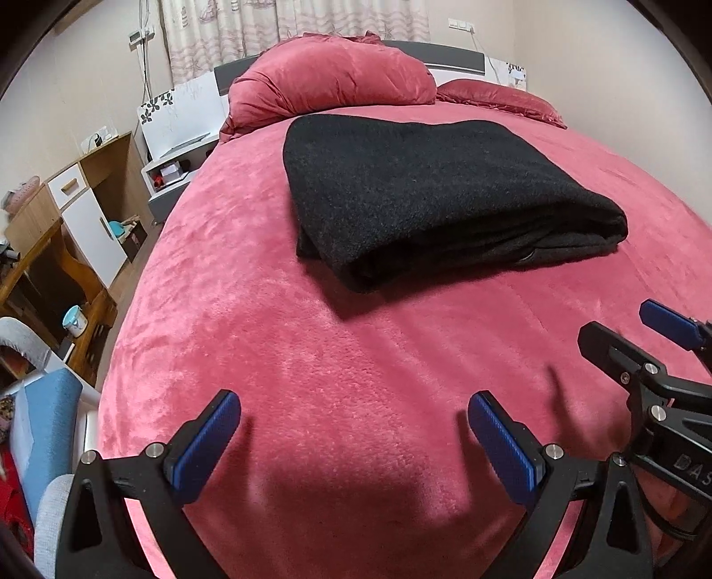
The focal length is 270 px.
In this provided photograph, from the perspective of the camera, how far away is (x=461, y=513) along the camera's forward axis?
0.306 ft

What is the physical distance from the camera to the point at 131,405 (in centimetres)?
14.2

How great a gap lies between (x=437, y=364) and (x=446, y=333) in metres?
0.022

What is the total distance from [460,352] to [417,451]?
63 millimetres

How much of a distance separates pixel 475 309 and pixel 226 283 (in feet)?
0.627

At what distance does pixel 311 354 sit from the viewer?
15.9 cm

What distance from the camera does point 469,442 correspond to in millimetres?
117

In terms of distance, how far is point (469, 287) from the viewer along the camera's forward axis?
18.3cm

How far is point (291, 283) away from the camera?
20.1cm

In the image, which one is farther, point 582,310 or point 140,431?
point 582,310

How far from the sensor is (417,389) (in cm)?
14.0

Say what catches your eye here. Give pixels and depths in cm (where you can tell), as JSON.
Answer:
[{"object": "dark charcoal garment", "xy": [423, 192]}, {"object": "pink bed cover", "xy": [312, 356], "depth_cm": 15.9}, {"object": "white nightstand", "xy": [178, 152], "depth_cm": 113.4}]

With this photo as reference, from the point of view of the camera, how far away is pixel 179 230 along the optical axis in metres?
0.296

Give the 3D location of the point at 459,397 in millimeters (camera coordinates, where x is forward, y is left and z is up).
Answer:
(133, -55, -46)

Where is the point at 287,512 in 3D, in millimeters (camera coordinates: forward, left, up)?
(101, 32, -95)

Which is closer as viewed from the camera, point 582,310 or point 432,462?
point 432,462

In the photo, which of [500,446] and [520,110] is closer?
[500,446]

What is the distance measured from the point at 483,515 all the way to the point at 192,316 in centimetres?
23.2
